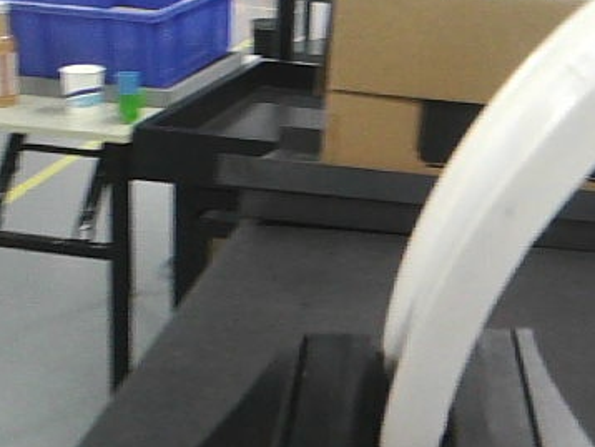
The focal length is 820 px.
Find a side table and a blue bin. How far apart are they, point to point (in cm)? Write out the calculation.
Side table: at (32, 113), depth ≈ 144.4 cm
Blue bin: at (122, 22), depth ≈ 150.3 cm
Offset across the image ≈ 21.8 cm
Depth offset = 150.3 - 144.4 = 5.9 cm
Distance = √(offset across the image² + depth offset²) = √(21.8² + 5.9²) = 22.6 cm
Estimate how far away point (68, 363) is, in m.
1.839
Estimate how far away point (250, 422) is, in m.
0.086
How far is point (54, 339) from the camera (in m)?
1.916
